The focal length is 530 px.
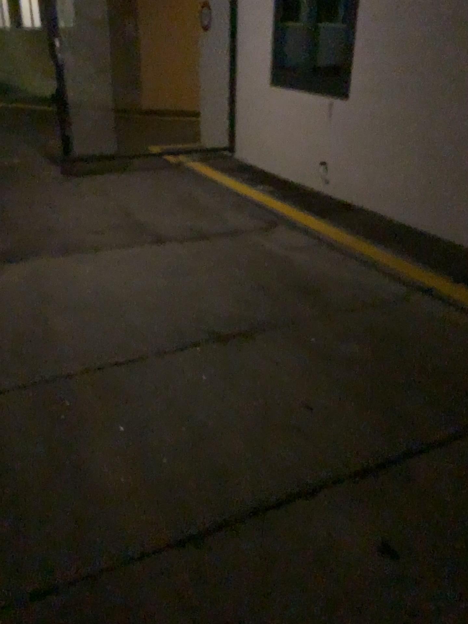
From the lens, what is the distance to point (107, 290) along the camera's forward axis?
352cm

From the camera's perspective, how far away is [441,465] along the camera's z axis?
1974 mm

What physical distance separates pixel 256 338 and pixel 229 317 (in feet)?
1.06

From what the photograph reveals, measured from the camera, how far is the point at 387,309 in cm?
325

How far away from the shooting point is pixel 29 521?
1728 mm

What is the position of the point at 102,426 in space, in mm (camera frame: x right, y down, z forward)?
(-542, 504, 2184)

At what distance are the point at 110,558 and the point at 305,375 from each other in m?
1.26

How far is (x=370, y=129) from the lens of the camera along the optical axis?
4.74 meters

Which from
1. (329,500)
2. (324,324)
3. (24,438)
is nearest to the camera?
(329,500)

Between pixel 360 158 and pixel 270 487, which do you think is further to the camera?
pixel 360 158

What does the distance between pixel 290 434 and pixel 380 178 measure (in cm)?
329

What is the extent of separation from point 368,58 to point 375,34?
197 millimetres

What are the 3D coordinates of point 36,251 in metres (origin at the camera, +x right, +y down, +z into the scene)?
(-1.60, -0.44, 4.29)

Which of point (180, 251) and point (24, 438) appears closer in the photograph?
point (24, 438)

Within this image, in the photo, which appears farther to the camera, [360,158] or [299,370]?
[360,158]

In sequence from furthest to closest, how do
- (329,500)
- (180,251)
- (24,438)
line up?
(180,251) > (24,438) > (329,500)

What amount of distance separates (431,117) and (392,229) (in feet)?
3.15

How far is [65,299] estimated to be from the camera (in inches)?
132

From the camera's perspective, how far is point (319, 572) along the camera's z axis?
156cm

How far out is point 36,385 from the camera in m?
2.48

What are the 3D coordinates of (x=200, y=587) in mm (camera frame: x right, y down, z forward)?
(-95, 806, 1502)

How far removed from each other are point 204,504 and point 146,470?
0.28m

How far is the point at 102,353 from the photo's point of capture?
2.74 metres
